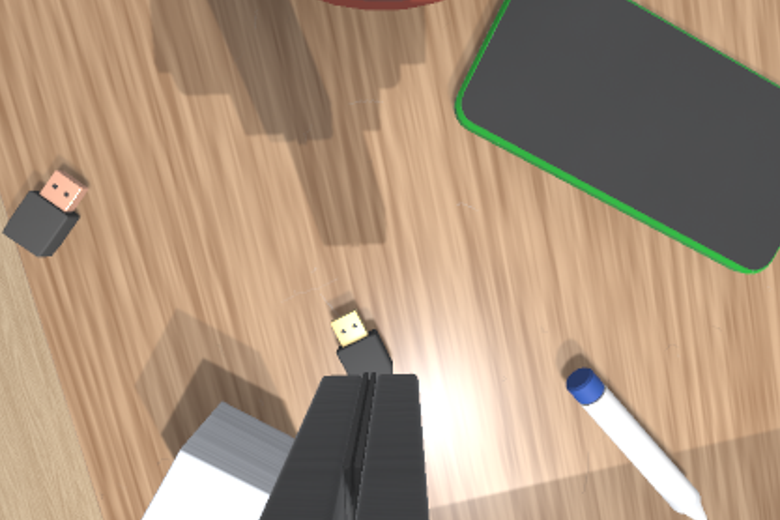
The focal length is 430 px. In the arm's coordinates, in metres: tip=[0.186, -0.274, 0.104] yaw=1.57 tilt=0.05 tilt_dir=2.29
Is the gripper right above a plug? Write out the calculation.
Plug: at (360, 346)
Where the gripper would land: (377, 324)
Offset right in the picture ≈ -0.008 m
Offset up in the picture ≈ -0.007 m
Picture right, in the arm's axes = (cos(yaw), sin(yaw)) = (cos(1.57), sin(1.57)) = (0.001, 1.000)
Picture up, in the arm's axes = (-sin(yaw), cos(yaw)) = (-1.000, 0.001)
Move = offset right * picture right + offset up * picture up = -0.008 * (0.001, 1.000) + (-0.007) * (-1.000, 0.001) = (0.007, -0.008) m
Target = tip + move = (0.186, -0.274) + (0.007, -0.008) = (0.193, -0.282) m
Distance to move = sqrt(0.007^2 + (-0.008)^2) = 0.011 m
Lined up (within 0.02 m)? 0.011 < 0.02, so yes
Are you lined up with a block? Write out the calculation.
Block: at (216, 492)
Where the gripper would land: (377, 324)
Offset right in the picture ≈ -0.058 m
Offset up in the picture ≈ -0.049 m
Picture right, in the arm's axes = (cos(yaw), sin(yaw)) = (cos(1.57), sin(1.57)) = (0.001, 1.000)
Picture up, in the arm's axes = (-sin(yaw), cos(yaw)) = (-1.000, 0.001)
Move = offset right * picture right + offset up * picture up = -0.058 * (0.001, 1.000) + (-0.049) * (-1.000, 0.001) = (0.049, -0.058) m
Target = tip + move = (0.186, -0.274) + (0.049, -0.058) = (0.235, -0.332) m
Distance to move = sqrt(0.049^2 + (-0.058)^2) = 0.076 m
Lined up (within 0.02 m)? 0.076 >= 0.02, so no
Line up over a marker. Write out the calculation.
Marker: at (635, 444)
Where the gripper would land: (377, 324)
Offset right in the picture ≈ 0.108 m
Offset up in the picture ≈ -0.053 m
Picture right, in the arm's axes = (cos(yaw), sin(yaw)) = (cos(1.57), sin(1.57)) = (0.001, 1.000)
Picture up, in the arm's axes = (-sin(yaw), cos(yaw)) = (-1.000, 0.001)
Move = offset right * picture right + offset up * picture up = 0.108 * (0.001, 1.000) + (-0.053) * (-1.000, 0.001) = (0.053, 0.108) m
Target = tip + move = (0.186, -0.274) + (0.053, 0.108) = (0.239, -0.166) m
Distance to move = sqrt(0.053^2 + 0.108^2) = 0.120 m
Already lined up (within 0.02 m)? 0.120 >= 0.02, so no
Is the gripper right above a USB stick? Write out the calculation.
USB stick: at (47, 216)
Where the gripper would land: (377, 324)
Offset right in the picture ≈ -0.129 m
Offset up in the picture ≈ 0.050 m
Picture right, in the arm's axes = (cos(yaw), sin(yaw)) = (cos(1.57), sin(1.57)) = (0.001, 1.000)
Picture up, in the arm's axes = (-sin(yaw), cos(yaw)) = (-1.000, 0.001)
Move = offset right * picture right + offset up * picture up = -0.129 * (0.001, 1.000) + 0.050 * (-1.000, 0.001) = (-0.050, -0.129) m
Target = tip + move = (0.186, -0.274) + (-0.050, -0.129) = (0.136, -0.403) m
Distance to move = sqrt((-0.050)^2 + (-0.129)^2) = 0.138 m
Lined up (within 0.02 m)? 0.138 >= 0.02, so no
